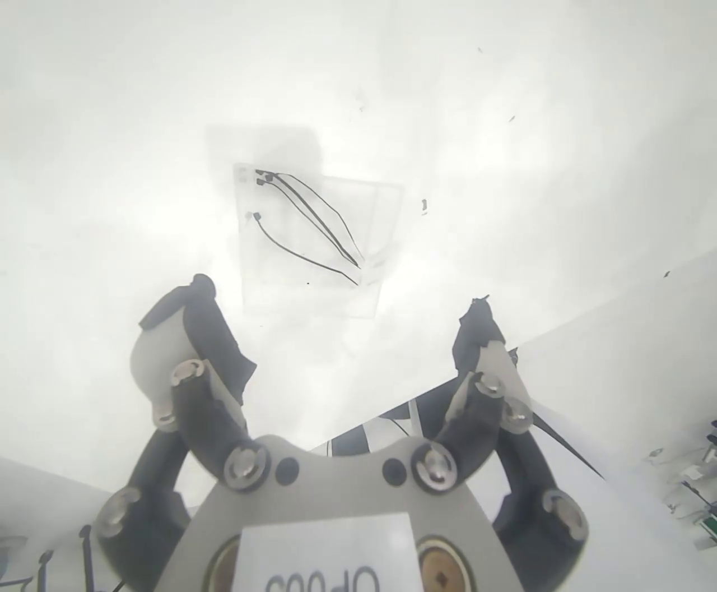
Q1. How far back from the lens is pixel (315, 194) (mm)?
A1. About 176 mm

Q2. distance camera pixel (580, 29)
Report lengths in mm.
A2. About 152 mm

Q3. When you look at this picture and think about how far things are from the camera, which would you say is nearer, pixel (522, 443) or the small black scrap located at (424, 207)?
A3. Pixel (522, 443)

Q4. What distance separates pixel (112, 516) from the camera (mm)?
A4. About 61 mm

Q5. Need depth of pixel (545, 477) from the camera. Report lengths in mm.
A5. About 71 mm

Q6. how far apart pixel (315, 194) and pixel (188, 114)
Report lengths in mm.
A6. About 84 mm

